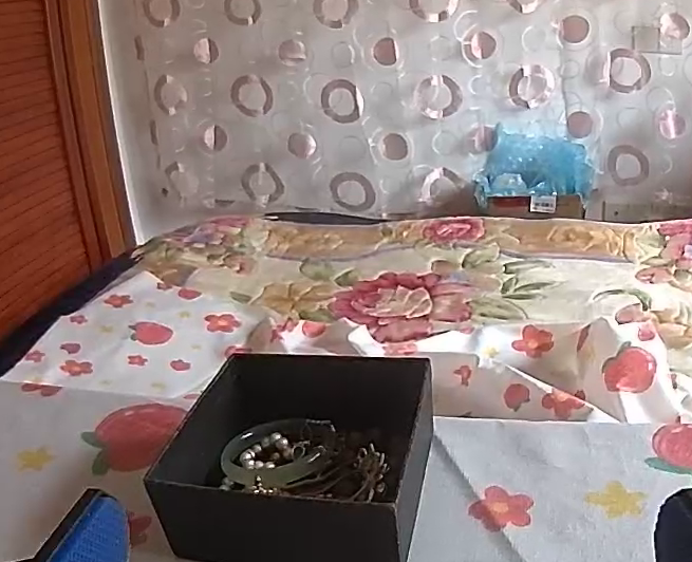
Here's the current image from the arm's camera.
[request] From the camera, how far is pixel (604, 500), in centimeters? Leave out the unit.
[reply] 32.5
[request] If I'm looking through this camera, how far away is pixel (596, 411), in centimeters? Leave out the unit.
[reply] 70.4
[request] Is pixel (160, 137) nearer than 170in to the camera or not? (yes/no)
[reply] Yes
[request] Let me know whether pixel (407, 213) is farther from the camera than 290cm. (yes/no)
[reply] No
